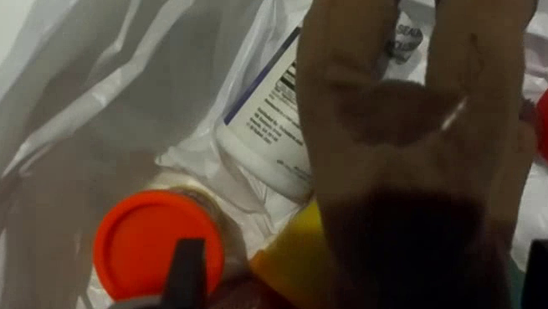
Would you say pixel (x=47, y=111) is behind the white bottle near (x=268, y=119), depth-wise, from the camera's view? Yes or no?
No
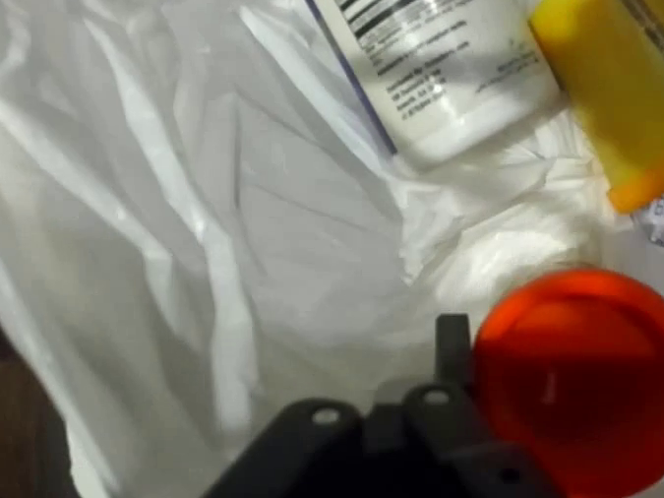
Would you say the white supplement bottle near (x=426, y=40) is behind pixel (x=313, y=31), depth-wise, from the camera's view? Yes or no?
No
